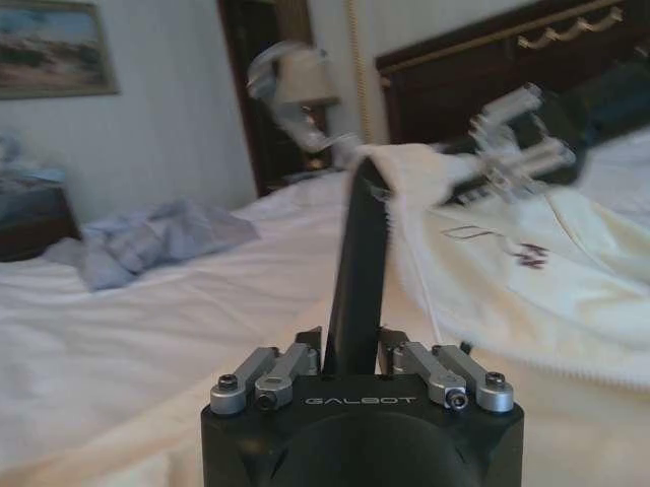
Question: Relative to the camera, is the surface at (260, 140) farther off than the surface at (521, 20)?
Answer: yes

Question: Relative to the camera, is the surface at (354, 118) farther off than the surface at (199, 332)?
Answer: yes

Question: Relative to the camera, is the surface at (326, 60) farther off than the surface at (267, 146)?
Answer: no

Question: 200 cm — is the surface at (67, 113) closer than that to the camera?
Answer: no

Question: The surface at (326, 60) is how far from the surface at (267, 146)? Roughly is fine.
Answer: ~118 cm

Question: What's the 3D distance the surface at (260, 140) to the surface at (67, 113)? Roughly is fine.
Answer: They're about 146 cm apart.

